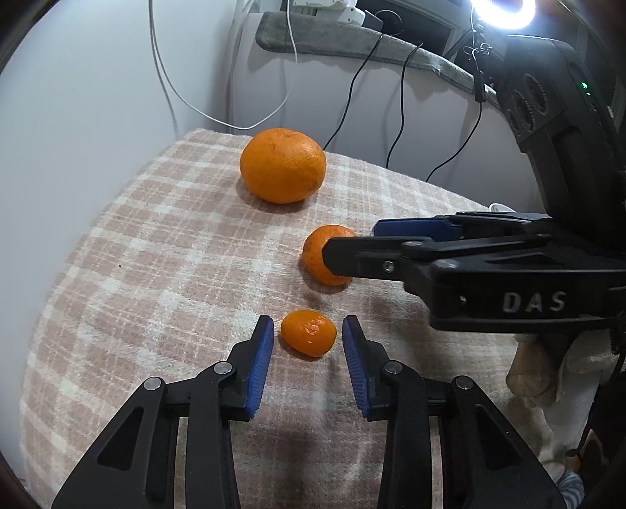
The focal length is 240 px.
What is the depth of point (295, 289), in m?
0.15
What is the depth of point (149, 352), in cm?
10.3
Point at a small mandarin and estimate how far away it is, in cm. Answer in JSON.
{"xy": [307, 331], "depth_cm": 11.5}
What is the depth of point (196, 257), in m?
0.15
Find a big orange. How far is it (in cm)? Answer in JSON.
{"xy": [281, 163], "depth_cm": 16.6}
